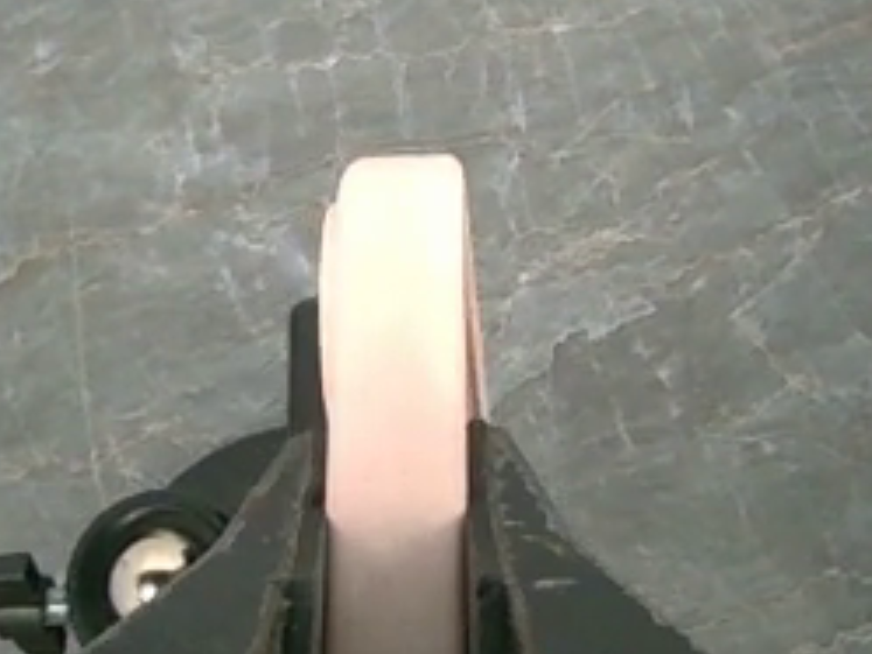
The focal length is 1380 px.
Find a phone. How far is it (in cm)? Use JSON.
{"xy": [400, 292], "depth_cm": 12.3}
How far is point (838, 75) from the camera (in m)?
0.396
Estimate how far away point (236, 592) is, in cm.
10.0
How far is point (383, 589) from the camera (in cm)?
11.1
